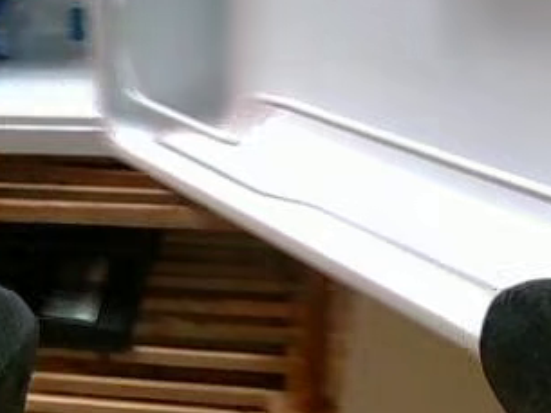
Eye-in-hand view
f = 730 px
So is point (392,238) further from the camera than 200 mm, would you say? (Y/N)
Y
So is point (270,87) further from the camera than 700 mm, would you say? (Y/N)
N
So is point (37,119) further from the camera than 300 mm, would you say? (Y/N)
Y
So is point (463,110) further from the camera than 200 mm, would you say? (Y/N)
Y
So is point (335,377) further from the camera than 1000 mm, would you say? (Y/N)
N
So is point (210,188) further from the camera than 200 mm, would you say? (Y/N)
Y
